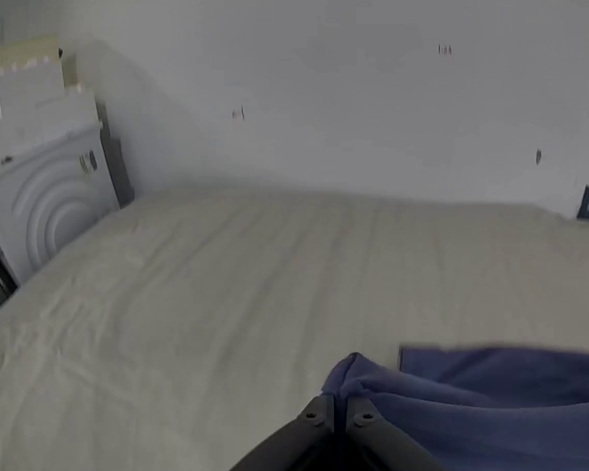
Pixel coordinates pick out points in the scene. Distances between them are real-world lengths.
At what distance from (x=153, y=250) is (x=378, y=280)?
52.7 centimetres

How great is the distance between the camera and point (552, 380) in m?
0.236

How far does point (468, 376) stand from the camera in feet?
0.911

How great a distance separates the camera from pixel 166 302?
0.488m

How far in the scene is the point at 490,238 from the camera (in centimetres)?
57.6

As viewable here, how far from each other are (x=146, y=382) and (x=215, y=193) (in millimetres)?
732

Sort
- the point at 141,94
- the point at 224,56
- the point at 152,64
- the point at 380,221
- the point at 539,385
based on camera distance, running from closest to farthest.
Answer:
1. the point at 539,385
2. the point at 380,221
3. the point at 224,56
4. the point at 152,64
5. the point at 141,94

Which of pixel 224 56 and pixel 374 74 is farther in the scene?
pixel 224 56

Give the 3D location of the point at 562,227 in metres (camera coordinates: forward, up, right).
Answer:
(0.601, 0.052, 0.767)

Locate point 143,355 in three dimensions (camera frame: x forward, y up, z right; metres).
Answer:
(0.383, -0.171, -0.236)

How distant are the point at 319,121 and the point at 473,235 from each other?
563 millimetres

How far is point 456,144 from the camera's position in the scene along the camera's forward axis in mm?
760

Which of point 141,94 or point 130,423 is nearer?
point 130,423

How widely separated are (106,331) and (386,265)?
527mm

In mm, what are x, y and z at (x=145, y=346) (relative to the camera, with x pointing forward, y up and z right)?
(397, -163, -237)

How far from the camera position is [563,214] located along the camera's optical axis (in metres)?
0.694

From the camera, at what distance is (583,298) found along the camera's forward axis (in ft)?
1.162

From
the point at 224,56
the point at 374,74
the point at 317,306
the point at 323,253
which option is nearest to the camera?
the point at 317,306

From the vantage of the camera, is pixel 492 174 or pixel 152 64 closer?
pixel 492 174

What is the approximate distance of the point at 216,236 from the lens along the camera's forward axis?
0.693 meters

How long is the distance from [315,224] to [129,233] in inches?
21.01

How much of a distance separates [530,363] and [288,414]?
1.054 feet

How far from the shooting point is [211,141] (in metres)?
1.015
